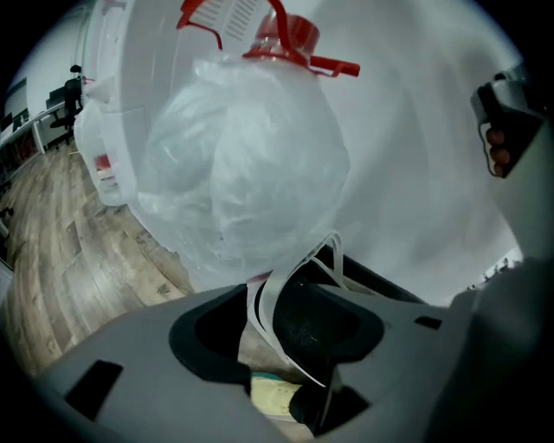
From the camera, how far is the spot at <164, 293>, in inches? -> Roughly 10.7 inches.
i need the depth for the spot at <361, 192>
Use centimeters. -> Close to 30.4 centimeters.
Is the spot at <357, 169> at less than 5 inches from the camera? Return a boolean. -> false
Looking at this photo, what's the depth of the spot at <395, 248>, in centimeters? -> The depth is 34.4 centimeters.
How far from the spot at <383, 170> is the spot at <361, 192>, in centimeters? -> Somewhere around 7.8 centimeters.
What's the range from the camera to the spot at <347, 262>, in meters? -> About 0.467 meters.
